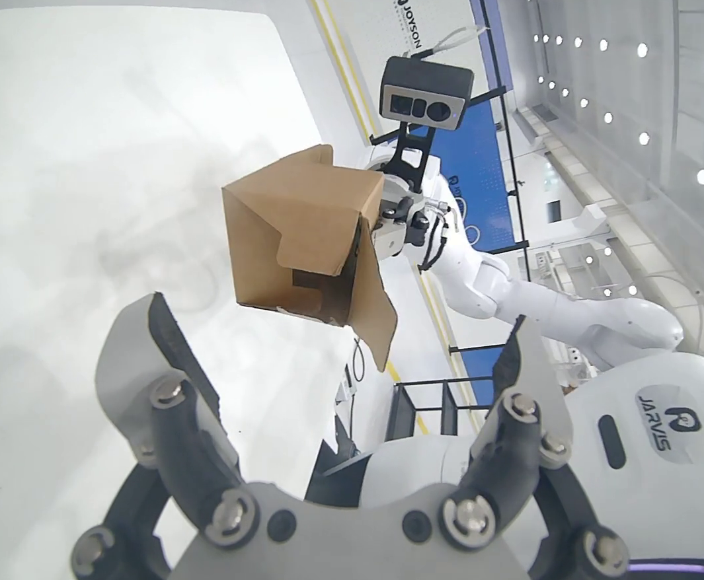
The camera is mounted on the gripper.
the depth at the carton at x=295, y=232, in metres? Around 0.172 metres
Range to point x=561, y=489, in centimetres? Around 7.1 centimetres
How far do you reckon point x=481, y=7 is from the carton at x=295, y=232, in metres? Around 3.004 metres
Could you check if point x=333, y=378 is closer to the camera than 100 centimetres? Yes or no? Yes
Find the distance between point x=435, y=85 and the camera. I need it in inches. Around 9.1 inches
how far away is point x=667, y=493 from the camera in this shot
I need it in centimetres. Around 28.8 centimetres
